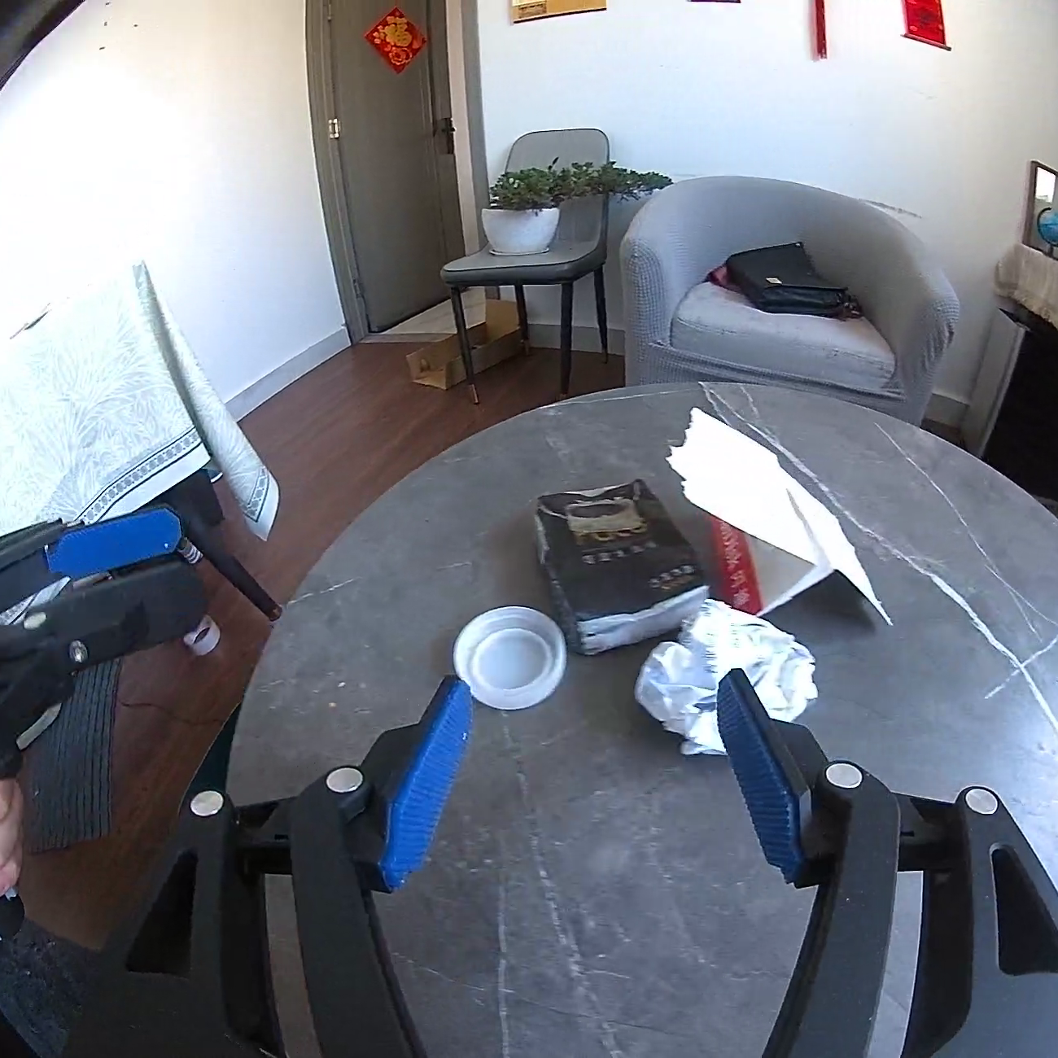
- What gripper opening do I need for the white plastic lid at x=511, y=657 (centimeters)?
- 4.3 centimeters
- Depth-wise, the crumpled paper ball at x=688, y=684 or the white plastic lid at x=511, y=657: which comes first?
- The crumpled paper ball is the nearer one.
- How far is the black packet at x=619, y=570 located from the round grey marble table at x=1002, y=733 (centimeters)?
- I get 17.9 centimeters.
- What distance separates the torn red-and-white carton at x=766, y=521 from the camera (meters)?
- It's roughly 0.168 meters from the lens.
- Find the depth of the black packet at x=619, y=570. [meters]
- 0.192 meters from the camera.
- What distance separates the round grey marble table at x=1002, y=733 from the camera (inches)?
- Around 5.7 inches.
